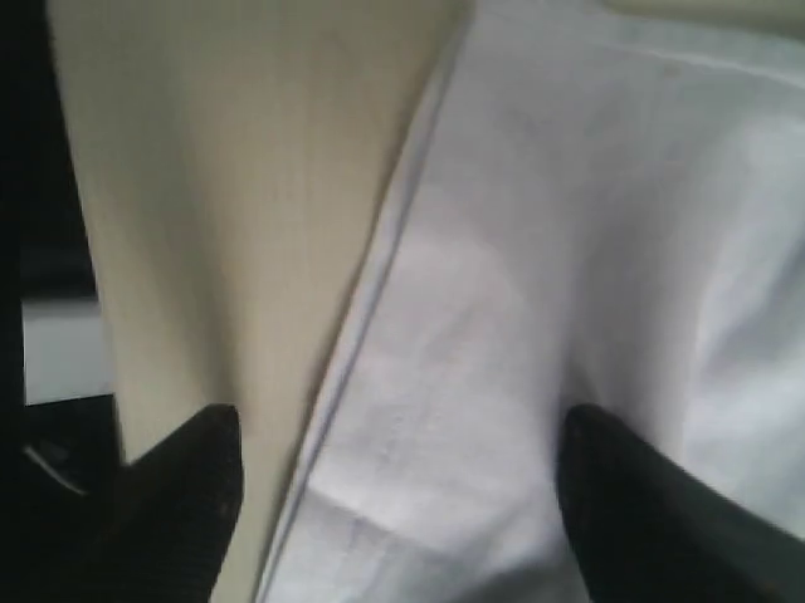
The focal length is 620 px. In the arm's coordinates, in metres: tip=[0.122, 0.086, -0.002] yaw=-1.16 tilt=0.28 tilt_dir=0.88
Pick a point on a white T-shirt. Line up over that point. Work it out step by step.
White T-shirt: pixel (566, 251)
Where the gripper would land: (403, 425)
Gap right in the image ≈ 0.033 m
Gap up in the image ≈ 0.037 m
Image right, in the arm's axes = (cos(yaw), sin(yaw)) = (cos(-1.16), sin(-1.16)) = (0.399, -0.917)
Image up, in the arm's axes = (-sin(yaw), cos(yaw)) = (0.917, 0.399)
Move = gap right * image right + gap up * image up = 0.033 * (0.399, -0.917) + 0.037 * (0.917, 0.399) = (0.047, -0.015) m
Target = tip + move = (0.122, 0.086) + (0.047, -0.015) = (0.169, 0.071) m
Distance to move = sqrt(0.047^2 + (-0.015)^2) = 0.049 m
Lined up before moving (within 0.02 m)? 0.049 >= 0.02, so no
